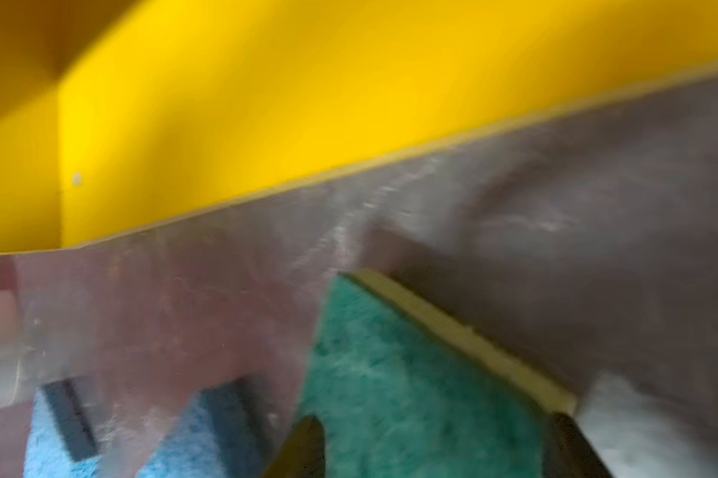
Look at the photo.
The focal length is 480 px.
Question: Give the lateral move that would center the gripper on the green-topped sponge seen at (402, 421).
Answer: Left by 0.2 in.

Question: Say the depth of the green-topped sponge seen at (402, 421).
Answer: 4.7 in.

